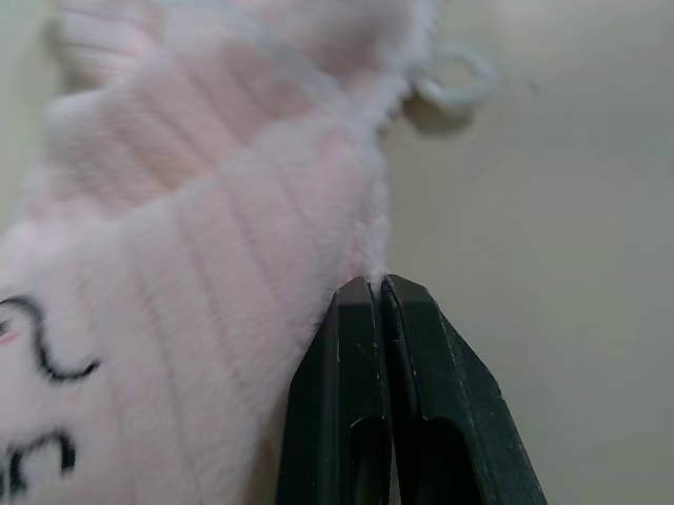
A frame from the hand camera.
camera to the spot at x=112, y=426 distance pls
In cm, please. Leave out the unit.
7.7
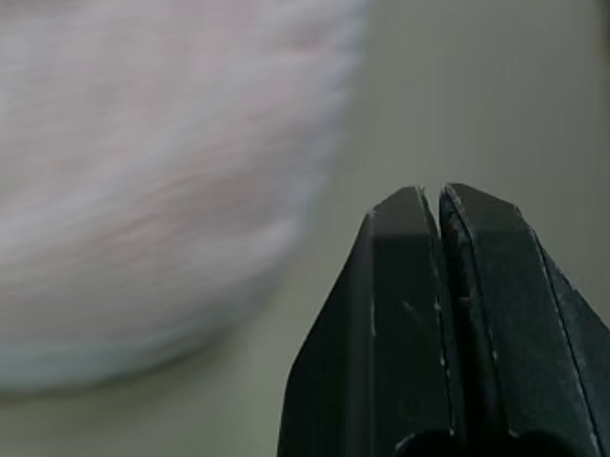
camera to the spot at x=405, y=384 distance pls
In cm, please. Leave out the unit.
6.3
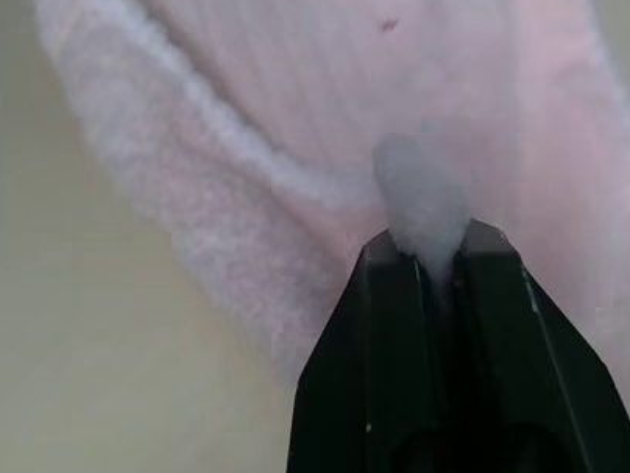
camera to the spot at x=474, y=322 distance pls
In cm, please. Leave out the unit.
6.6
